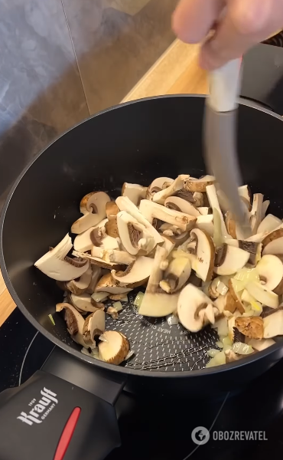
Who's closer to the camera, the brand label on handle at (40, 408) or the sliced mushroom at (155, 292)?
the brand label on handle
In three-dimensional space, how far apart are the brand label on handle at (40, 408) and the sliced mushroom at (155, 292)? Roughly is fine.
0.17 metres
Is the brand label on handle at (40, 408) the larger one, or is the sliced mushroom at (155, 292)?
the sliced mushroom
